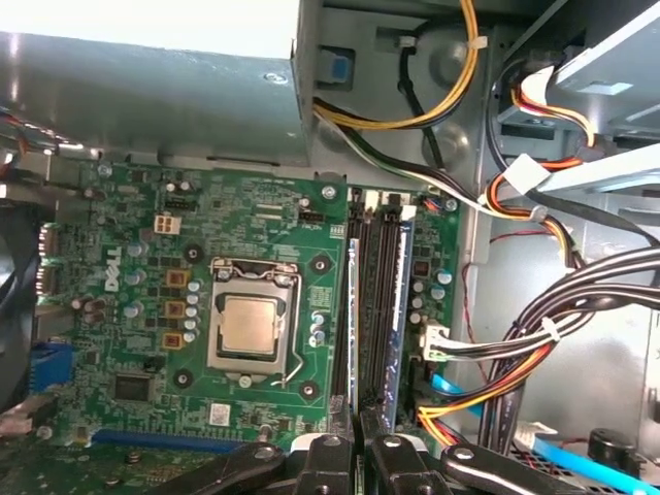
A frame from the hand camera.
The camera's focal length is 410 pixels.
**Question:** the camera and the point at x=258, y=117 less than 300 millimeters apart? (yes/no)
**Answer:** yes

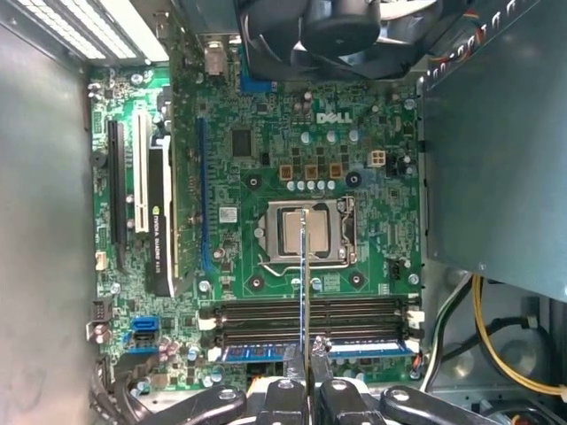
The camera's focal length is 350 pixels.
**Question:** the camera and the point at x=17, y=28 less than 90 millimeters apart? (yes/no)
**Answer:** no

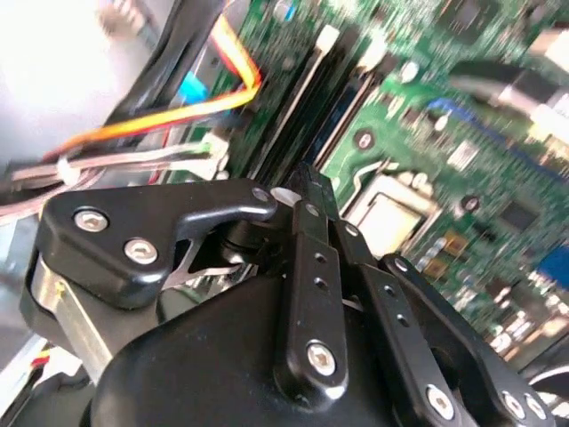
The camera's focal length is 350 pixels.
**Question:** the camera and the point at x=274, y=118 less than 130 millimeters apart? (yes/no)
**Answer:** no

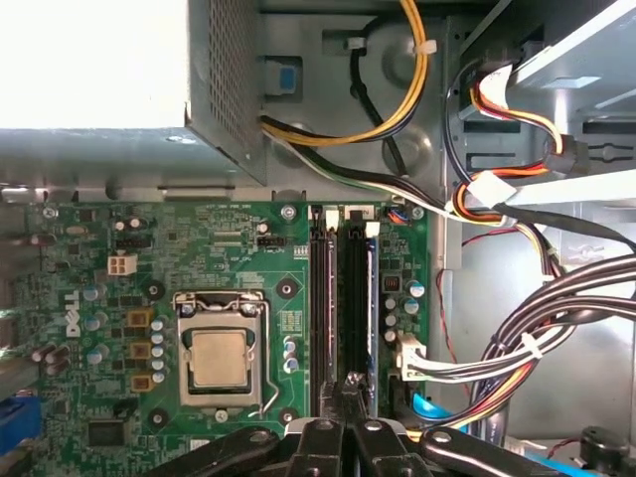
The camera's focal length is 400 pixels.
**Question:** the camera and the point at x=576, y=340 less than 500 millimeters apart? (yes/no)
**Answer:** yes

